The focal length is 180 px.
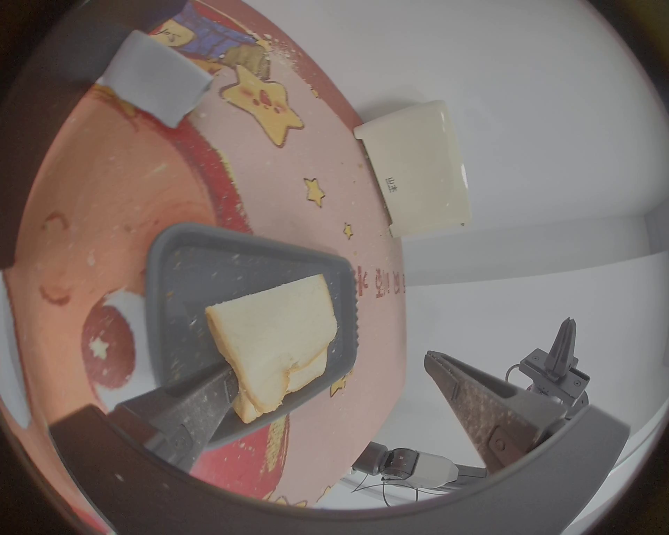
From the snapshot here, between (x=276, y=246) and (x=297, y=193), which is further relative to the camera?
(x=297, y=193)

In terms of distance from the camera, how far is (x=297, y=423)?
11.9 centimetres

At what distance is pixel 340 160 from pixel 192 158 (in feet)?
0.57

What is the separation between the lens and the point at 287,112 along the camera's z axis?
0.448 feet

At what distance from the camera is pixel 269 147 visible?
0.12 m

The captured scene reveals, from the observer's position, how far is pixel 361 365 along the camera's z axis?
21.1cm

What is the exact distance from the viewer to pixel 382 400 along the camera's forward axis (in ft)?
0.89

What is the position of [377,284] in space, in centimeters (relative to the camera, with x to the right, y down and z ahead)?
(6.6, 2.6, 26.5)

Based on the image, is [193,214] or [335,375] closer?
[193,214]

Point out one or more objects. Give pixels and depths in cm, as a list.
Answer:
- cream toaster [418, 167]: 25.4 cm
- worktop [376, 229]: 27.7 cm
- grey tray [188, 278]: 7.2 cm

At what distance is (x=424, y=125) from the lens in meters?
0.21

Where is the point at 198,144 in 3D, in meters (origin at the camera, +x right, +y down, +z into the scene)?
(-0.077, -0.070, 0.077)

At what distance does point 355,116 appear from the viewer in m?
0.27

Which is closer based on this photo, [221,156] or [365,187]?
[221,156]

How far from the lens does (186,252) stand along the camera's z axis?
0.07 m

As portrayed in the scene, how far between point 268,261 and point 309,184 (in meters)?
0.09

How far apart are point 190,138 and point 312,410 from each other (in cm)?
21.8

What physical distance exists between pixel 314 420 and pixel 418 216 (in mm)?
334
